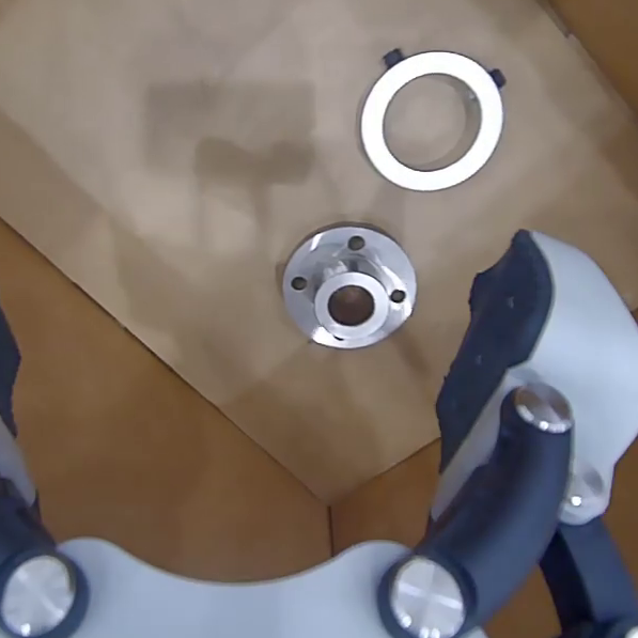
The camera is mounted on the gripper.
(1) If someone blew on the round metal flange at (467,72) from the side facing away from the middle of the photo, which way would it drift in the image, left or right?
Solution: left
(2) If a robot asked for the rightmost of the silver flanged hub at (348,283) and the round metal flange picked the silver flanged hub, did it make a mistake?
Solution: yes
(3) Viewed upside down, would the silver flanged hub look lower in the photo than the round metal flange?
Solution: no
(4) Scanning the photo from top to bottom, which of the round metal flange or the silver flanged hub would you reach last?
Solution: the silver flanged hub
